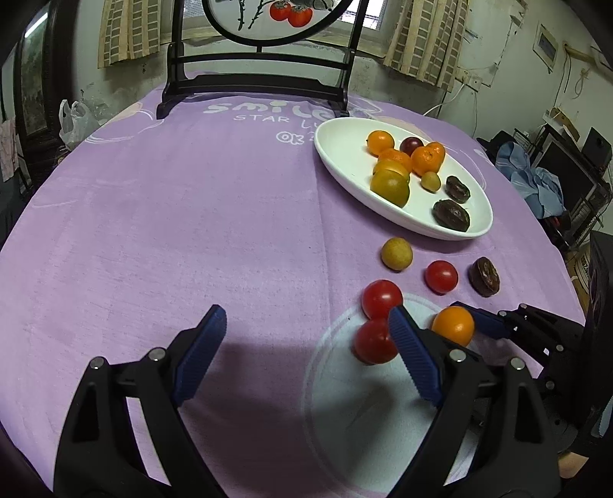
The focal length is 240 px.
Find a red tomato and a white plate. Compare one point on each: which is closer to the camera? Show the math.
Red tomato: at (382, 294), depth ≈ 14.7 cm
White plate: at (341, 137), depth ≈ 30.5 cm
Compare the depths: 14.7 < 30.5
Closer to the camera: red tomato
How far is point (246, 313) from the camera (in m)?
0.146
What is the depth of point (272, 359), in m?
0.130
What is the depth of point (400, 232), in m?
0.220
